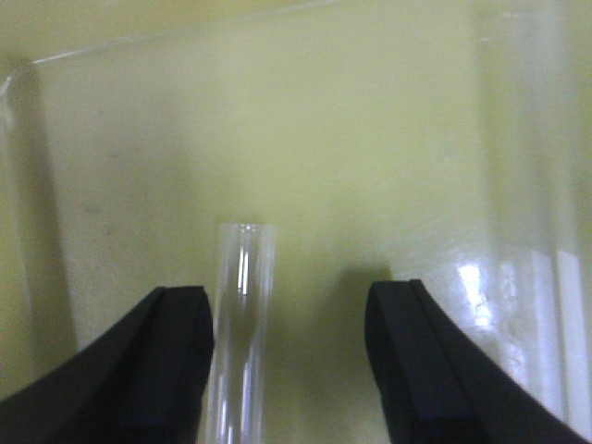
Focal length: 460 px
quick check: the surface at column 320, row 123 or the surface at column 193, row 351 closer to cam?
the surface at column 193, row 351
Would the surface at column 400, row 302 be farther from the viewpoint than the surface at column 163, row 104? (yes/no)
no
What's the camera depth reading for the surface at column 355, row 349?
14 centimeters
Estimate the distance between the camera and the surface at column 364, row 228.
14 centimeters
